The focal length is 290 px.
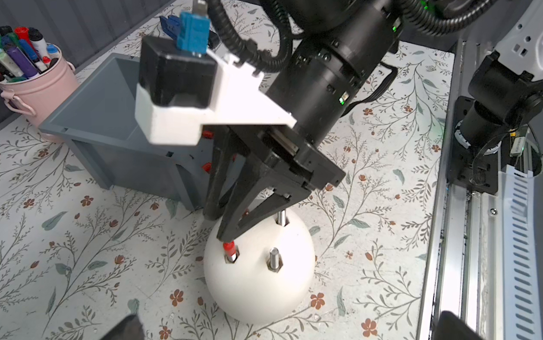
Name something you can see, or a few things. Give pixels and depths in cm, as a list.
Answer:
- metal rail [469, 219]: 41.1 cm
- red screw protection sleeve [228, 249]: 25.4 cm
- grey bin [94, 120]: 42.8 cm

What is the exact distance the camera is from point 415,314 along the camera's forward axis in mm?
340

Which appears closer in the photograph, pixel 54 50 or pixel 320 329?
pixel 320 329

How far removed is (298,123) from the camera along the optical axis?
193 mm

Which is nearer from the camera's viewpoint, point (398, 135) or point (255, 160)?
point (255, 160)

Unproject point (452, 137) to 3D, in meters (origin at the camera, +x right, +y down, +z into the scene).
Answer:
(0.319, -0.054, 0.493)

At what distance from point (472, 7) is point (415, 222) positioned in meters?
0.295

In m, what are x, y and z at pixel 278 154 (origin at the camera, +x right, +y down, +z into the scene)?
(0.006, -0.010, 0.195)

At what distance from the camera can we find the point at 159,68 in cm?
12.2

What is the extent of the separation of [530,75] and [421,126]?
175 mm

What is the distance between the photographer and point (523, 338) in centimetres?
32.0

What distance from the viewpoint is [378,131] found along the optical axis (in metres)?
0.504

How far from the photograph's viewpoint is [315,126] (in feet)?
0.643

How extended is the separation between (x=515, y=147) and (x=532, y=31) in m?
0.200

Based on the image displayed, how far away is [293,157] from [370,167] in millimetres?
311

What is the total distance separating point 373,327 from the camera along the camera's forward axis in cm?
33.3

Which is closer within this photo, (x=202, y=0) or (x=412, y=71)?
(x=202, y=0)

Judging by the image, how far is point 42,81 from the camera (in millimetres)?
426
